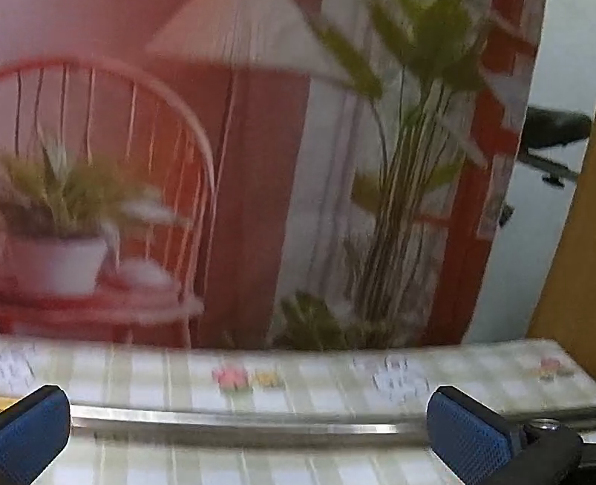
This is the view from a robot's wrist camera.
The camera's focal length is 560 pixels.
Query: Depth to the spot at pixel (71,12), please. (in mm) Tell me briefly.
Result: The depth of the spot at pixel (71,12) is 602 mm.
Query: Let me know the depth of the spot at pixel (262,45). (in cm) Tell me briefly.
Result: From the viewpoint of this photo, the spot at pixel (262,45) is 69.7 cm away.
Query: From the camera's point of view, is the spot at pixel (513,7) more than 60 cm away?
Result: yes
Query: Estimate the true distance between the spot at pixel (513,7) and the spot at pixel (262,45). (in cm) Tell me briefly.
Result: From the spot at pixel (513,7) to the spot at pixel (262,45) it is 42.0 cm.
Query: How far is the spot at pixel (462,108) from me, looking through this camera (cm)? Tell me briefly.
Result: The camera sees the spot at pixel (462,108) at a depth of 82.7 cm.
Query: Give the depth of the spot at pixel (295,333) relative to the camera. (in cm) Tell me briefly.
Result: Measured from the camera, the spot at pixel (295,333) is 89.7 cm away.
